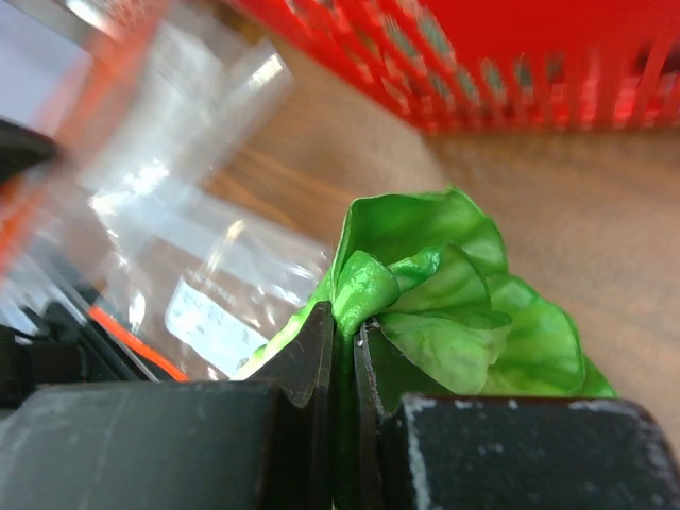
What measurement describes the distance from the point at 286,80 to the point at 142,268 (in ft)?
0.831

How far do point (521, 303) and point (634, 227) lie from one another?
0.153 metres

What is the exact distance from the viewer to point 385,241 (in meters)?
0.156

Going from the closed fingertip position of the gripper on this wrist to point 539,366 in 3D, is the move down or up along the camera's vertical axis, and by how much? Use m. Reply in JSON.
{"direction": "down", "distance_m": 0.022}

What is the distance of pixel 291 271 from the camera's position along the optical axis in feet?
1.214

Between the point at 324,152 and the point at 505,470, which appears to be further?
the point at 324,152

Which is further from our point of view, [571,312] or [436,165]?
[436,165]

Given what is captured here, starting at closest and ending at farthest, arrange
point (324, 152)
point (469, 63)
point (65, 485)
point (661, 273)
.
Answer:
1. point (65, 485)
2. point (469, 63)
3. point (661, 273)
4. point (324, 152)

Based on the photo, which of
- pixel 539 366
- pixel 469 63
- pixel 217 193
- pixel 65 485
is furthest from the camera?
pixel 217 193

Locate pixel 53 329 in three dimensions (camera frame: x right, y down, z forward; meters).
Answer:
(-0.359, 0.083, 0.502)

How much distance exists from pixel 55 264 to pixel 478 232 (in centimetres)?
57.0

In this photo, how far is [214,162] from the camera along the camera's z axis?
1.416ft

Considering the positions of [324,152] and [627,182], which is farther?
[324,152]

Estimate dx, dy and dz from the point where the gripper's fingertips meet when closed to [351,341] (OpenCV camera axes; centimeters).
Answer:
(0.2, 0.4, -3.6)

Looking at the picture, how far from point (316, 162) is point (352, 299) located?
0.898 feet

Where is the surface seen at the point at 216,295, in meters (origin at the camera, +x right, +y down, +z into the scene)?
(-0.128, 0.033, 0.405)

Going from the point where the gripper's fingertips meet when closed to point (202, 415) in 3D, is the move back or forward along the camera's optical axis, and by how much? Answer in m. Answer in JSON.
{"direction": "back", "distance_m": 0.117}

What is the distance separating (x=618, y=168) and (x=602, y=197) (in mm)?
21

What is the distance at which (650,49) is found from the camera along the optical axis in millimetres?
169

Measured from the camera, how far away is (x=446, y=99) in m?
0.247

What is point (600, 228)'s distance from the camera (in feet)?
0.880

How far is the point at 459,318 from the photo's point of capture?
14.4cm

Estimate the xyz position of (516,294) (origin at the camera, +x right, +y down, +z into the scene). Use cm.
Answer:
(6.7, 1.3, 16.5)

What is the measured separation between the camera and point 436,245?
164 mm

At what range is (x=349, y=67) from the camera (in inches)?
8.59

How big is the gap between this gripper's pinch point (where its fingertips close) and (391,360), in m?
0.059

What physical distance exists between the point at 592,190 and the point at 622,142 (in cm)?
3.5
